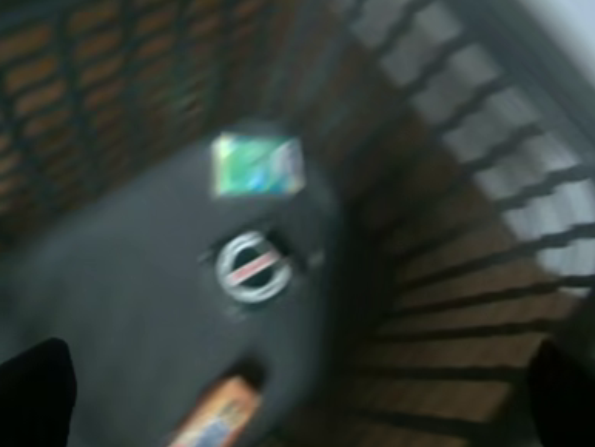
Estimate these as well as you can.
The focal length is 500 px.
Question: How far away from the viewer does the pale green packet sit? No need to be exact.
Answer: 444 mm.

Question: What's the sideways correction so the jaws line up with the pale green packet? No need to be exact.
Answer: Left 36 mm.

